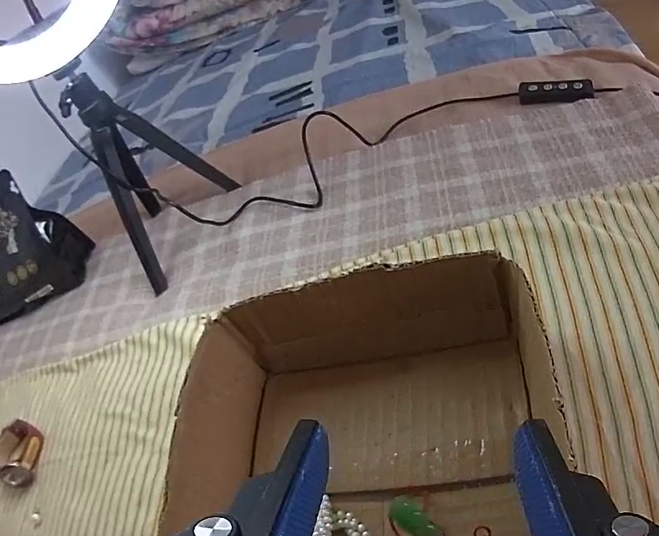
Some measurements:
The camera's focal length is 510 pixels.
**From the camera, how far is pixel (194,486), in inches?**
~8.9 in

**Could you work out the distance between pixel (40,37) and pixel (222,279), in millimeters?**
~256 mm

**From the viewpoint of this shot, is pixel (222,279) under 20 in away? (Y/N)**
Y

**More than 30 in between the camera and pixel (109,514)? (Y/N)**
N

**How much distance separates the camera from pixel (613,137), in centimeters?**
~34.3 cm

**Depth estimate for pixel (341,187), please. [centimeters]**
~42.6 cm

